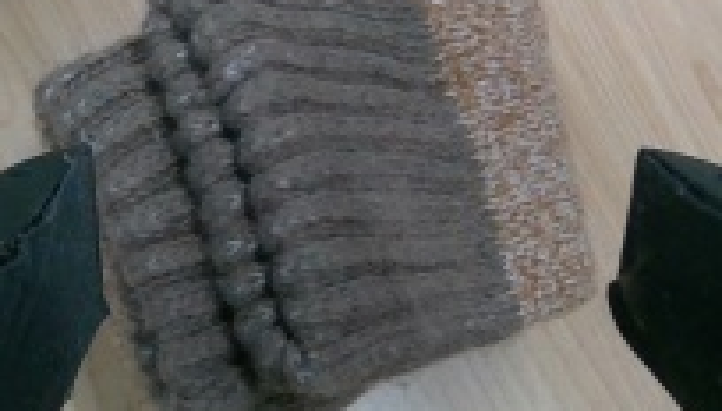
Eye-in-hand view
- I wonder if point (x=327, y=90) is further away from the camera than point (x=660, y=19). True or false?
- false
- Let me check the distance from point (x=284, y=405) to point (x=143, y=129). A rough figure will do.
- 6 cm
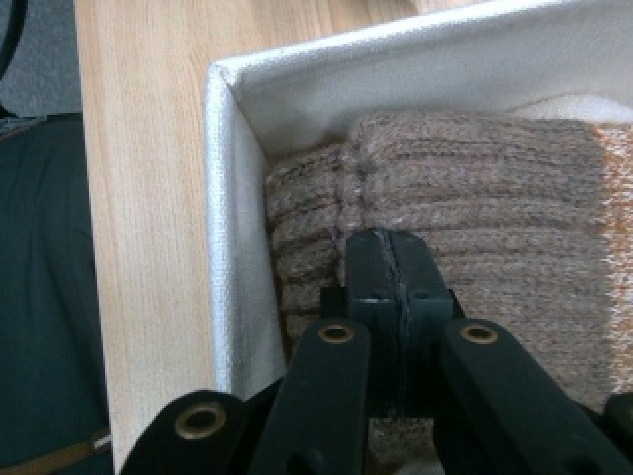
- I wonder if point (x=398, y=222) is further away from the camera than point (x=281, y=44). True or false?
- false
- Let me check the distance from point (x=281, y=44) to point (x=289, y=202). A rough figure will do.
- 12 cm
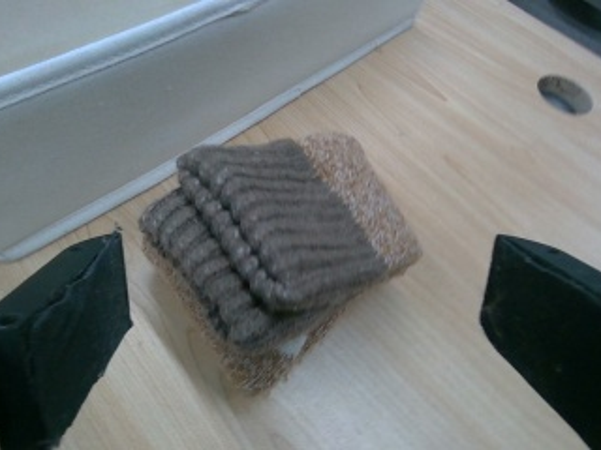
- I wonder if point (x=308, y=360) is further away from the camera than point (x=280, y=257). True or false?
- true
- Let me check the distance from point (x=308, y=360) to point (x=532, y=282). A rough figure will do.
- 16 cm
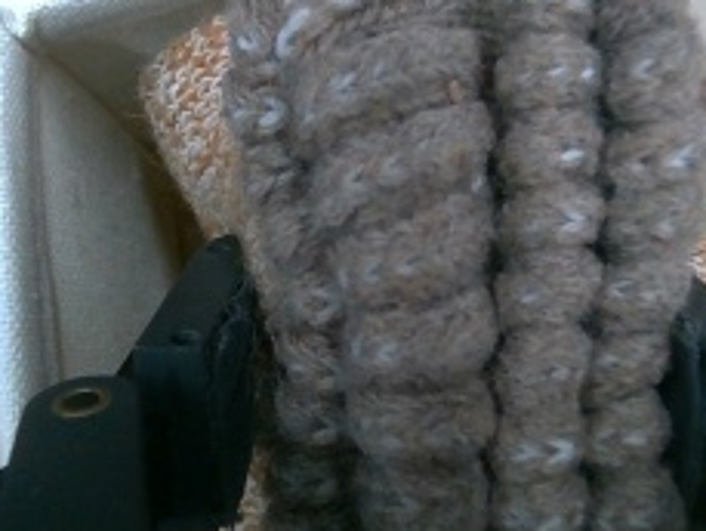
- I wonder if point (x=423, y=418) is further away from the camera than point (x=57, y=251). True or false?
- false
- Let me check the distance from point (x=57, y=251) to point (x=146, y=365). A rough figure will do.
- 3 cm
